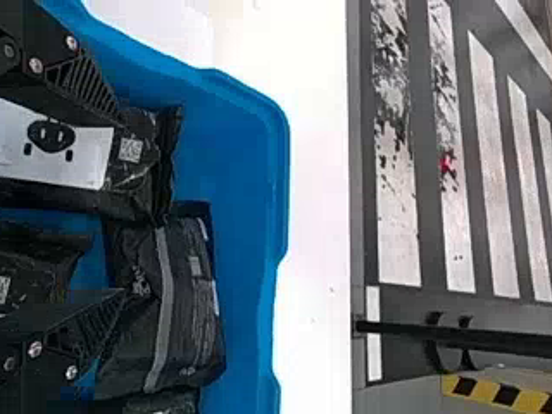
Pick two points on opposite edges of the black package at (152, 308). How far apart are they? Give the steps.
True size ≈ 10.7 cm
Opposite edges: (143, 226), (161, 389)
Apparent size = sqrt((161 - 143)^2 + (389 - 226)^2) = 164 px
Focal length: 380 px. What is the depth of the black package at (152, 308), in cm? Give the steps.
Depth = focal length * true size / apparent size = 380 * 10.7 / 164 = 24.8 cm
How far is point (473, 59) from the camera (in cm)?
328.7
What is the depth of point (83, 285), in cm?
25.0
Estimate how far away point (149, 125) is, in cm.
25.1
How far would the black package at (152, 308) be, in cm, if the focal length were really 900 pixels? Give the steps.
Depth = focal length * true size / apparent size = 900 * 10.7 / 164 = 58.7 cm
